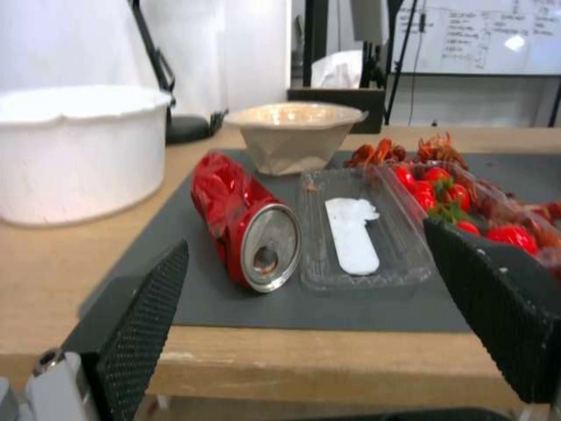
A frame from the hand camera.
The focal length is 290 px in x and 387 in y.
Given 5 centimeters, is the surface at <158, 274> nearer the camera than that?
No
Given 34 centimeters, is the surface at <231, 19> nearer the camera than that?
No
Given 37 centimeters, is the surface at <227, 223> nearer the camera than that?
Yes
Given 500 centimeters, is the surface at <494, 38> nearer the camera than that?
Yes
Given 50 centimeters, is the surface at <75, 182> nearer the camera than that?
Yes
